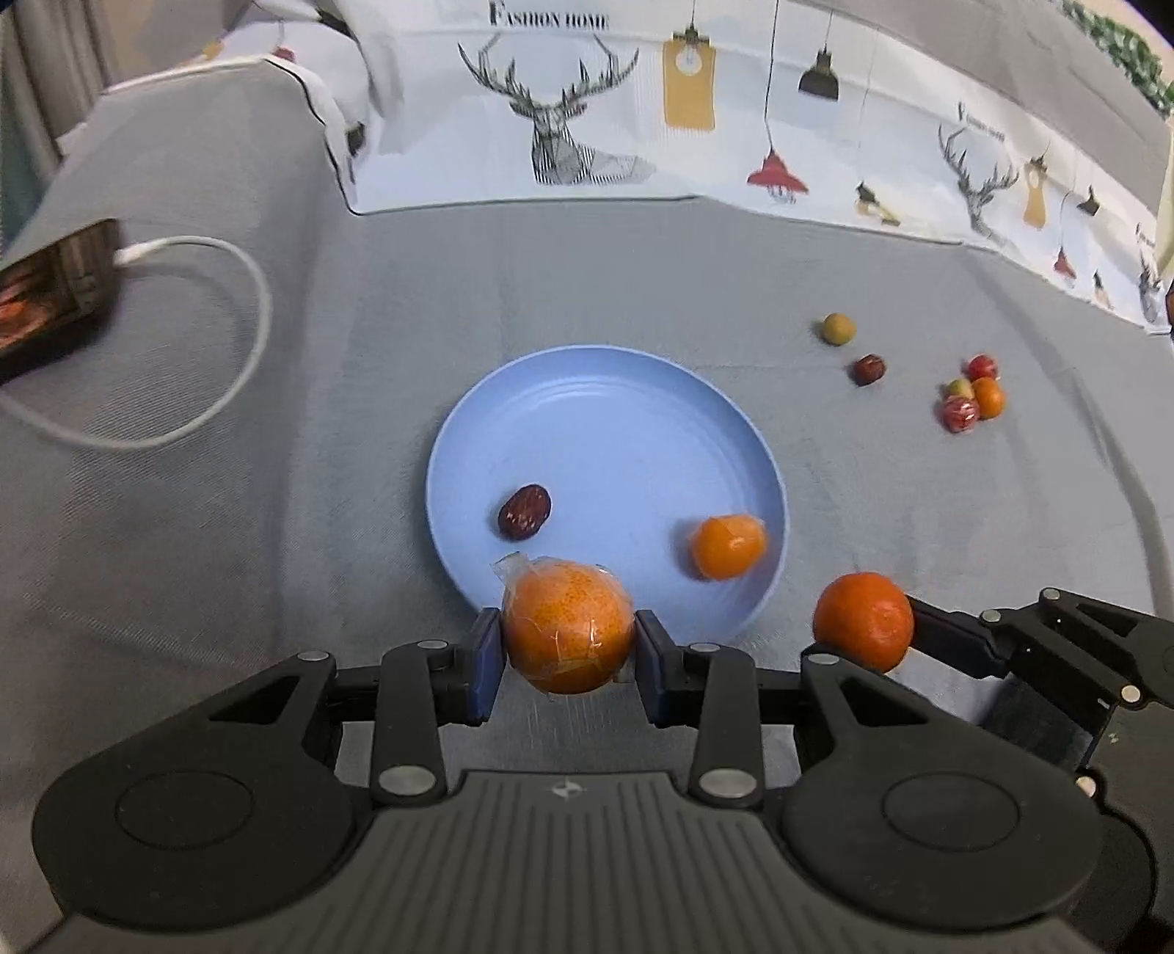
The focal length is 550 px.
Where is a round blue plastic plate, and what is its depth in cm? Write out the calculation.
Position in the image: (610, 412)
Edges: (429, 459), (788, 516)
Span in the image = √((788 - 429)² + (516 - 459)²) = 363 px
Real span ≈ 20.1 cm
Depth = focal length · real span / span in the image = 550 · 20.1 / 363 = 30.5 cm
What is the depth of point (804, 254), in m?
0.460
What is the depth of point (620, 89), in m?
0.466
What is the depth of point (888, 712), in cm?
7.4
